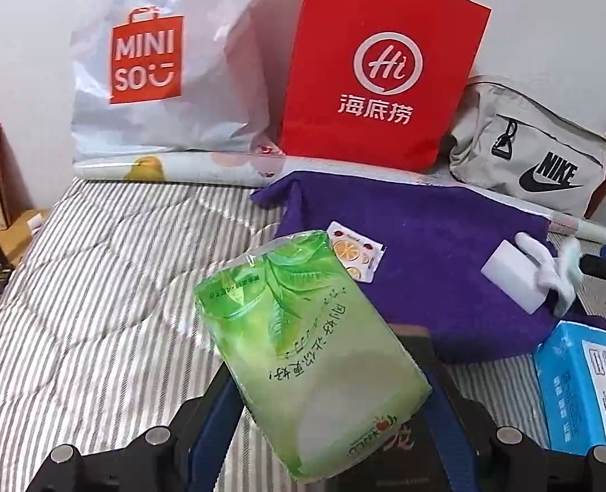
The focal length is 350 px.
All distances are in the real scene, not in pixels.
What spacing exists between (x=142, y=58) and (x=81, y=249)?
202mm

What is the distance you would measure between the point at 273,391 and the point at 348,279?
0.146ft

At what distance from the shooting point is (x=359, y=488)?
0.461 ft

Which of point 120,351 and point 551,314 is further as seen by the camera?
point 551,314

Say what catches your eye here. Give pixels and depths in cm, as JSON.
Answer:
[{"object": "Miniso plastic bag", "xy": [158, 56], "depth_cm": 29.4}, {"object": "blue tissue pack", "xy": [588, 389], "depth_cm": 19.9}, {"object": "green tissue pack", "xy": [310, 355], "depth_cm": 10.0}, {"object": "grey Nike bag", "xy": [531, 152], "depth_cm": 42.6}, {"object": "small fruit-print sachet", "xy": [356, 251], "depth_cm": 34.2}, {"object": "red Haidilao paper bag", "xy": [384, 67], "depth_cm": 37.6}]

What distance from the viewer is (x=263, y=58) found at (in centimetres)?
40.3

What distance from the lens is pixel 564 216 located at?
1.490 feet

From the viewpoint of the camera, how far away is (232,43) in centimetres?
30.9

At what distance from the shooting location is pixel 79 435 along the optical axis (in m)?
0.183

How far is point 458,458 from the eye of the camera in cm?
6.8

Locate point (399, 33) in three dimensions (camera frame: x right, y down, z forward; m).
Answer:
(0.106, -0.255, 0.344)

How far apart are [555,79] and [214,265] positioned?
2.190 feet

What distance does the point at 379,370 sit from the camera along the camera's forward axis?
0.097 m

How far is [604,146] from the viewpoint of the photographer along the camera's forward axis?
1.446 feet

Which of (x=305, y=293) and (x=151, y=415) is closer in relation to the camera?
(x=305, y=293)

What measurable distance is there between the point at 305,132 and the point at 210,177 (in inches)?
5.62

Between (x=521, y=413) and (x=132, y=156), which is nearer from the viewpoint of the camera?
(x=521, y=413)

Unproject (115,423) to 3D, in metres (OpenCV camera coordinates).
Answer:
(-0.137, 0.121, 0.197)
